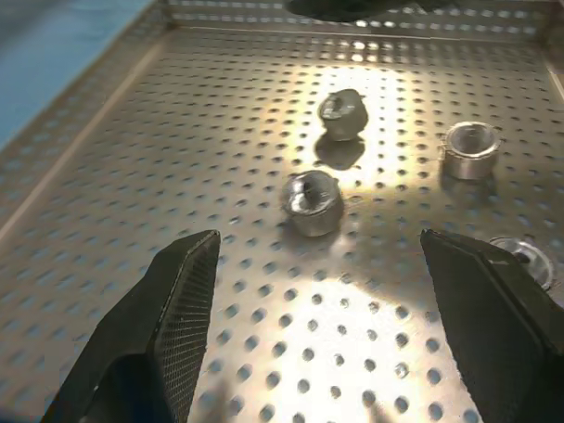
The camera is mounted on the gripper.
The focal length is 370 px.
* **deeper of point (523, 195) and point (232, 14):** point (232, 14)
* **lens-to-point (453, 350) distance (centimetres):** 8.5
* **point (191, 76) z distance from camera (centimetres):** 36.1
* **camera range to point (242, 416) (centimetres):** 17.0
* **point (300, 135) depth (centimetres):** 29.3
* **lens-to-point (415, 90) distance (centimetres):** 32.3
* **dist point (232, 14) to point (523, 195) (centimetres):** 35.3
